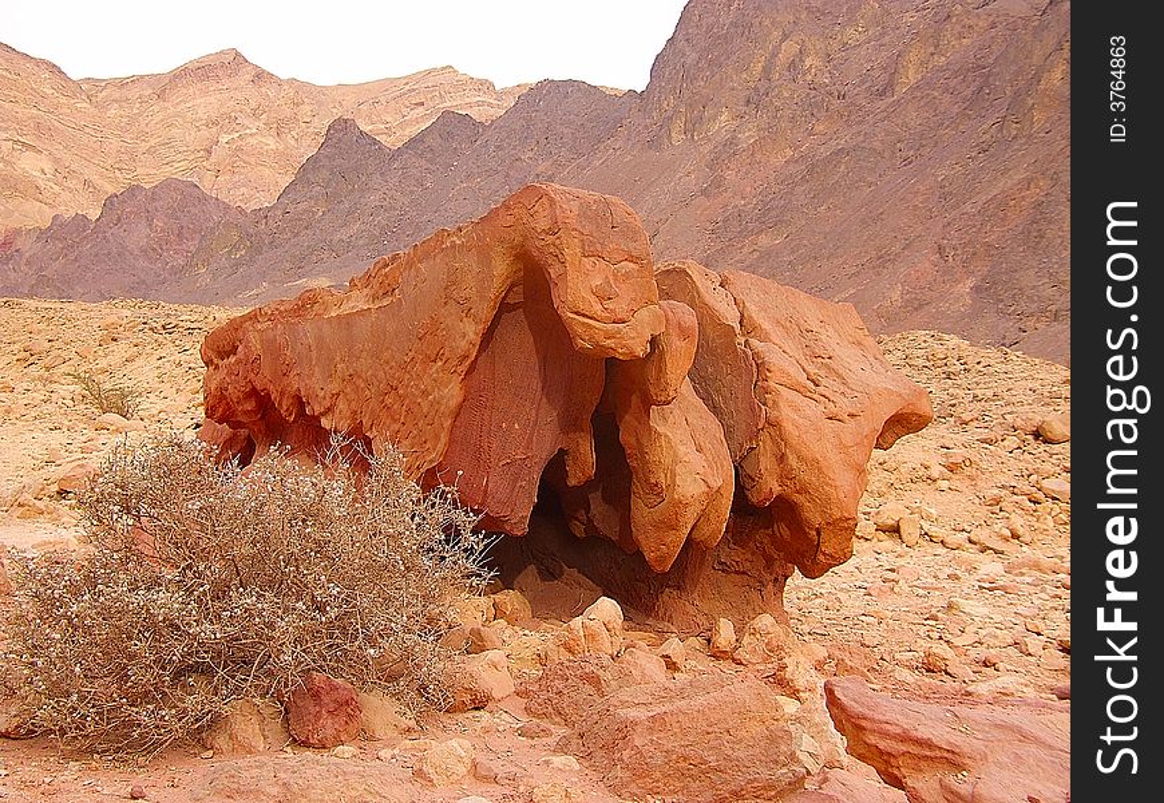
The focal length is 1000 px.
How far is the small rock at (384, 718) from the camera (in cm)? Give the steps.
Edges: (361, 724), (416, 724)
Real size ≈ 18.3 cm
Size in pixels = 416 - 361 = 55 px
Depth = focal length * real size / size in pixels = 1000 * 18.3 / 55 = 332.7 cm
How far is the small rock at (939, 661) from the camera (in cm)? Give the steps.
Edges: (921, 659), (956, 659)
Real size ≈ 17.8 cm
Size in pixels = 956 - 921 = 35 px
Depth = focal length * real size / size in pixels = 1000 * 17.8 / 35 = 508.6 cm
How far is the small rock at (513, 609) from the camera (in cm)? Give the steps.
Edges: (493, 607), (530, 607)
Real size ≈ 19.7 cm
Size in pixels = 530 - 493 = 37 px
Depth = focal length * real size / size in pixels = 1000 * 19.7 / 37 = 532.4 cm
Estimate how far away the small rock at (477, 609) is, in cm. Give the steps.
Edges: (454, 608), (495, 608)
Real size ≈ 20.4 cm
Size in pixels = 495 - 454 = 41 px
Depth = focal length * real size / size in pixels = 1000 * 20.4 / 41 = 497.6 cm
